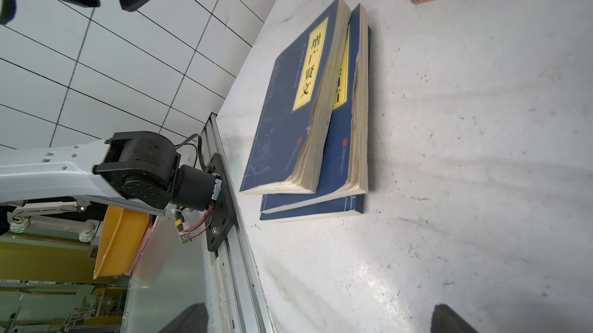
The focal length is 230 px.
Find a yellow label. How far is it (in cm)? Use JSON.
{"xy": [317, 37], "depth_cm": 23.9}
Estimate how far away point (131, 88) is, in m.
0.517
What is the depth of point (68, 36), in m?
0.434
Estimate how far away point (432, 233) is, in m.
0.139
